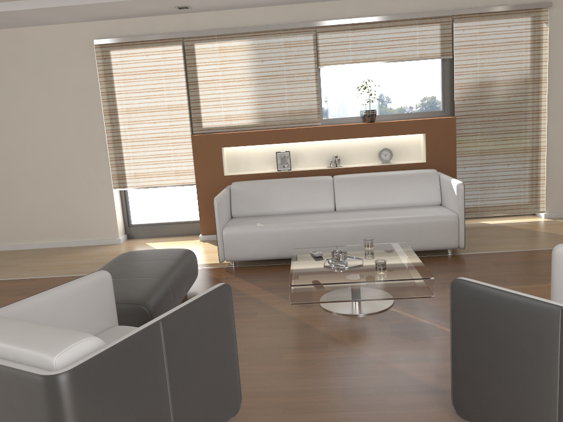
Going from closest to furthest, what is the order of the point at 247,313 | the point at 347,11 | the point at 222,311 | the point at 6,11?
the point at 222,311 → the point at 247,313 → the point at 6,11 → the point at 347,11

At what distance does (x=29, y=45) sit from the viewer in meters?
5.74

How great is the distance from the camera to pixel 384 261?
3365 millimetres

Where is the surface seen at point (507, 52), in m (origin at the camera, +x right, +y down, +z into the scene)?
(2.41, -1.69, 5.49)

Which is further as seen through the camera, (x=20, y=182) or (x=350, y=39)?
(x=20, y=182)

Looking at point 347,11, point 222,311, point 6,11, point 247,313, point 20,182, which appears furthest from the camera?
point 20,182

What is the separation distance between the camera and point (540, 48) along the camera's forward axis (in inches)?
215

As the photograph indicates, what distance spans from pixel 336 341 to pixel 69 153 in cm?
423

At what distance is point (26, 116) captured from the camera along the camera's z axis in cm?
589

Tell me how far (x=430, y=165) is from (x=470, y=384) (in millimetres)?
3878

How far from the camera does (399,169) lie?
18.7 ft

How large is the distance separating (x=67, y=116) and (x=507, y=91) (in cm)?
488

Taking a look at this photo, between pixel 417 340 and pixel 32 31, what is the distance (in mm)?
5229

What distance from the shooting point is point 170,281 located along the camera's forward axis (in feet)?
11.5

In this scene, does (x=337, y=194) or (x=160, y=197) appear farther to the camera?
(x=160, y=197)

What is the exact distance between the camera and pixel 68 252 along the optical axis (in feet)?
19.1

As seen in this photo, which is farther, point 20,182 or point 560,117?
point 20,182

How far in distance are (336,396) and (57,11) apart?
459 centimetres

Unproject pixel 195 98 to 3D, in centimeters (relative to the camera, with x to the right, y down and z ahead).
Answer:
(-95, -126, 574)

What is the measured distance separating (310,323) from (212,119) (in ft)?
10.3

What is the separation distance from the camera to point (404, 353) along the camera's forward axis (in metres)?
2.87

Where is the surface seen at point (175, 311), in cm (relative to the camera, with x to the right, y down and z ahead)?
(-40, 37, 193)

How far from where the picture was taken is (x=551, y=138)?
18.5ft
